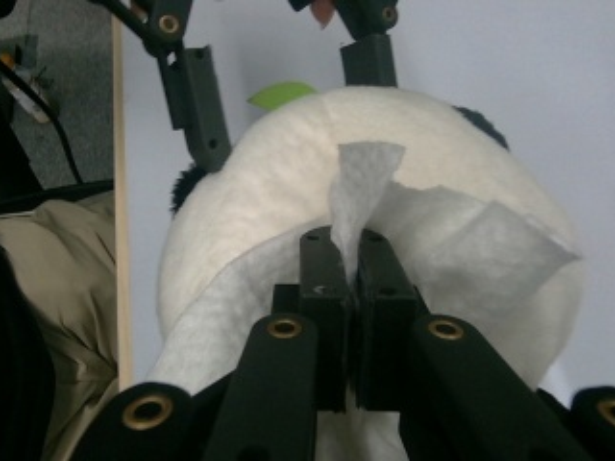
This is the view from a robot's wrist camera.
Question: For this image, is the camera closer to the spot at (456, 333) or not, when compared with the spot at (158, 212)? (Y/N)
Answer: Y

Question: the depth at the spot at (456, 156)? Answer in a sentence.
Answer: It's about 115 millimeters away.

Question: Going by depth from the camera, is the spot at (179, 85) the nearer one relative to the spot at (221, 352)? (Y/N)
Answer: N

Question: Estimate how far from the lens the spot at (323, 315) is. Answer in a sentence.
Answer: Its depth is about 76 millimeters.

Question: How far away from the viewer does the spot at (250, 237) sit? Tell me briefly.
Answer: Maybe 111 millimeters.

